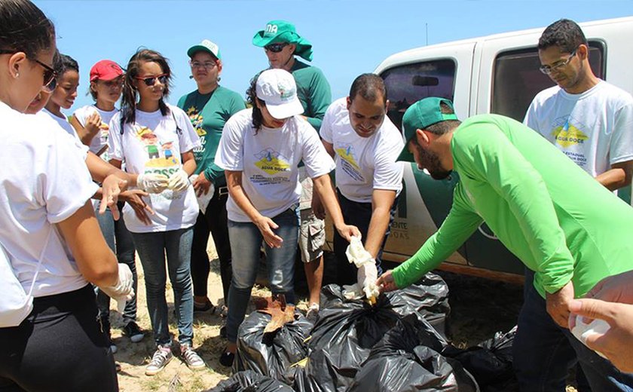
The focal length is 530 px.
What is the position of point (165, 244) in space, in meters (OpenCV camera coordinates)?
(-0.97, 0.31, 3.37)

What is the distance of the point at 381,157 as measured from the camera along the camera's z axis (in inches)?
126

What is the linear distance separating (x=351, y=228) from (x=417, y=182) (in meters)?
0.92

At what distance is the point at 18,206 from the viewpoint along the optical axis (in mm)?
1403

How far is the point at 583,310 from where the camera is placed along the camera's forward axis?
1032 millimetres

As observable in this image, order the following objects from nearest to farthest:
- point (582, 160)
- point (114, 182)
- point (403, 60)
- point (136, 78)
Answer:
point (114, 182) → point (582, 160) → point (136, 78) → point (403, 60)

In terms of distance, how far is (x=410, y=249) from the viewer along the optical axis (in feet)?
12.5

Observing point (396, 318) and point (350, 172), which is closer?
point (396, 318)

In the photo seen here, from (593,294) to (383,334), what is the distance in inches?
56.6

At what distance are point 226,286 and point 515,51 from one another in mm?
2738

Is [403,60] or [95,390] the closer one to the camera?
[95,390]

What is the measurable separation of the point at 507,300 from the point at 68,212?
3853 millimetres

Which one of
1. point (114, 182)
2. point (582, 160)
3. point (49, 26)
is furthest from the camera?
point (582, 160)

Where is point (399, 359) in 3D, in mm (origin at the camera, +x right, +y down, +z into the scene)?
(331, 651, 2088)

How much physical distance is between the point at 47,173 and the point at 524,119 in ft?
9.02

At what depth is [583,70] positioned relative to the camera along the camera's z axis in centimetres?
275

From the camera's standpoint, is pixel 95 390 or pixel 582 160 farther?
pixel 582 160

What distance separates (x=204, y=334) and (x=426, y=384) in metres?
2.39

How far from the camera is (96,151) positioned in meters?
3.71

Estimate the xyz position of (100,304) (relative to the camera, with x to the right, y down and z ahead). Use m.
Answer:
(-1.50, 0.75, 3.64)

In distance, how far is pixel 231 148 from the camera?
10.2 feet

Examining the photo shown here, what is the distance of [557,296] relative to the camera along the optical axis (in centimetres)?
174

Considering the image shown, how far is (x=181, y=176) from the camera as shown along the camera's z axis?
3.19 m
